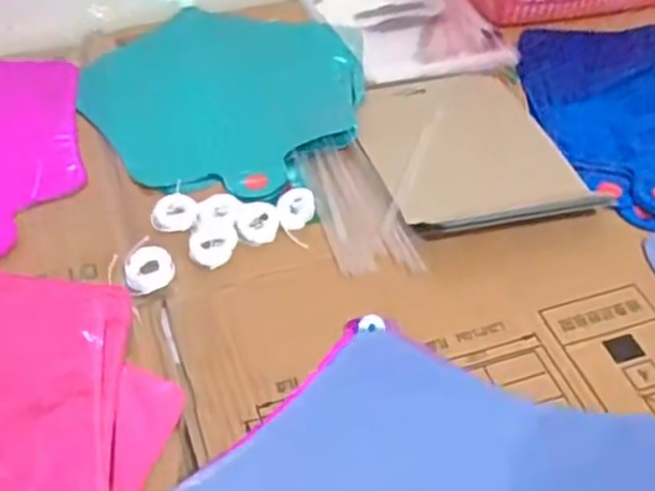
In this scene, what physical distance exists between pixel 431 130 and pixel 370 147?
1.88 inches

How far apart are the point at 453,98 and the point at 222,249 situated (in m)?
0.23

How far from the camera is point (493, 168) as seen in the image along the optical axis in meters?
0.52

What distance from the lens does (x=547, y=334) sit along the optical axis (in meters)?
0.43

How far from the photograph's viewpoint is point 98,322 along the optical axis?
423 millimetres

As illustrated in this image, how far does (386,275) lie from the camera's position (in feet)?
1.48

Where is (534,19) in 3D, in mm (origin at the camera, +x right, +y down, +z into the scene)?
(177, -194, 666)

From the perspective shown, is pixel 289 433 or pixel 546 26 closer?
pixel 289 433

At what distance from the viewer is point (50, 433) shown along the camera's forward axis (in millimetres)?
369

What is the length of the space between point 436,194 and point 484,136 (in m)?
0.08

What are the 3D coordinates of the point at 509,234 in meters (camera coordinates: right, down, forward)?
(0.115, -0.007, 0.483)

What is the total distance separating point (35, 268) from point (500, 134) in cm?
33.1

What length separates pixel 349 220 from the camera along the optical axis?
47.9cm

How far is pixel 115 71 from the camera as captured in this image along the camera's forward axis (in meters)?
0.61

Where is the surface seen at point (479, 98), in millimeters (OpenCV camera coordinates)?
(115, -111, 581)

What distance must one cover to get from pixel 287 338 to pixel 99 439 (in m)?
0.12

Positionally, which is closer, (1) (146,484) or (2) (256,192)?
(1) (146,484)

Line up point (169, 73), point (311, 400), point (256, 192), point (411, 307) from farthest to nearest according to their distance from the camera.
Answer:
point (169, 73), point (256, 192), point (411, 307), point (311, 400)

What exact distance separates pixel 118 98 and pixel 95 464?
322 millimetres

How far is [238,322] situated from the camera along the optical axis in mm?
428

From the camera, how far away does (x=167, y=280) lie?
44.6 centimetres

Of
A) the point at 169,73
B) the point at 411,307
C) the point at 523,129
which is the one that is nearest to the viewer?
the point at 411,307

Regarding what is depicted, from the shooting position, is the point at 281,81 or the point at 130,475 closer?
the point at 130,475
